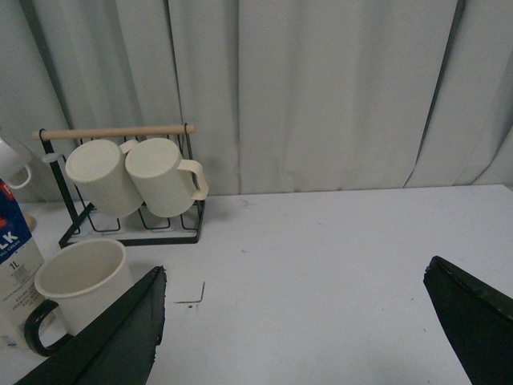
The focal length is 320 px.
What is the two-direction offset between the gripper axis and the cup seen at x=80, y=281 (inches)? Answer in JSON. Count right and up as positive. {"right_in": -9.1, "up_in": -8.8}
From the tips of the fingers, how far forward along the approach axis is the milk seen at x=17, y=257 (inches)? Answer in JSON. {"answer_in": 6.7}
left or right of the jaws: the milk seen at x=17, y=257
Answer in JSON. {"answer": "left"}
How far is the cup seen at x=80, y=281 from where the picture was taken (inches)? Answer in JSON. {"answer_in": 15.7}
